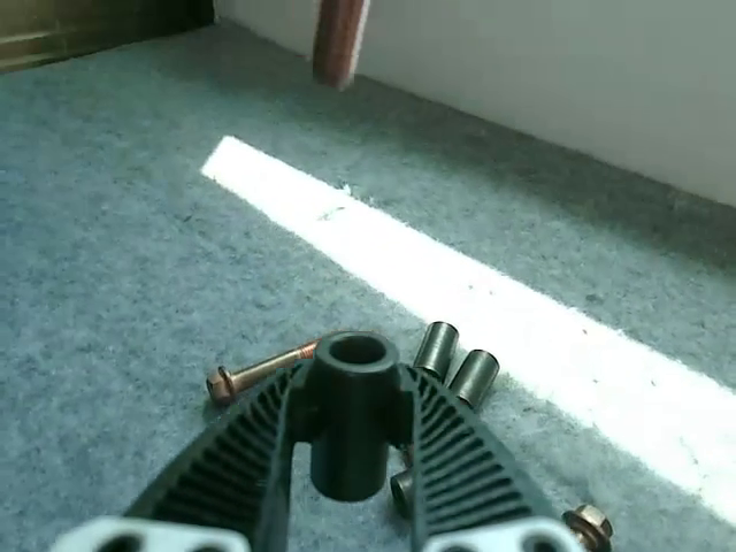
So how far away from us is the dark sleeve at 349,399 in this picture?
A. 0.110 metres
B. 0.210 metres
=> A. 0.110 metres
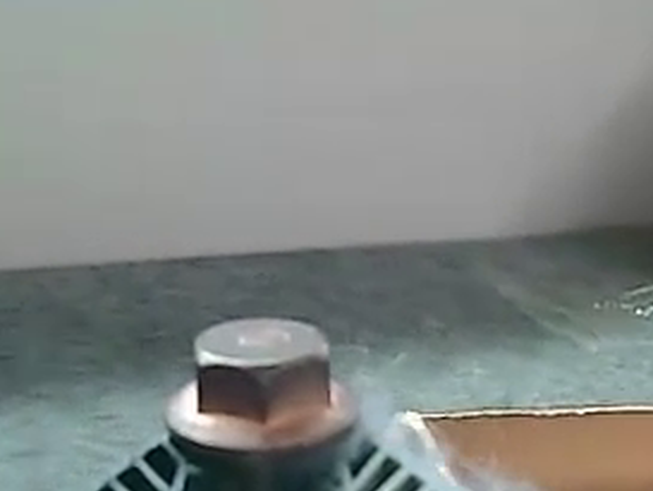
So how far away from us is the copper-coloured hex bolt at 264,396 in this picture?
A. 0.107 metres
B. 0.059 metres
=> A. 0.107 metres
